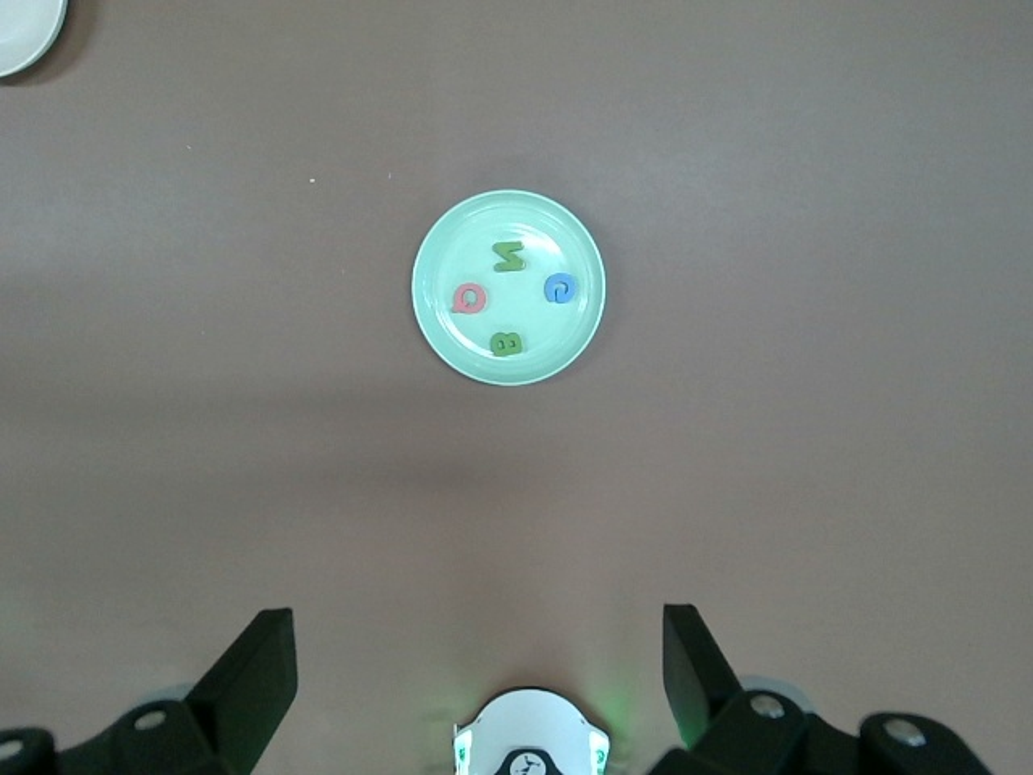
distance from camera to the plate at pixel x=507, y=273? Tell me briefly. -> Looks like 65.6 cm.
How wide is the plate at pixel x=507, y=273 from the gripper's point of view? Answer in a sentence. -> I'd estimate 19.7 cm.
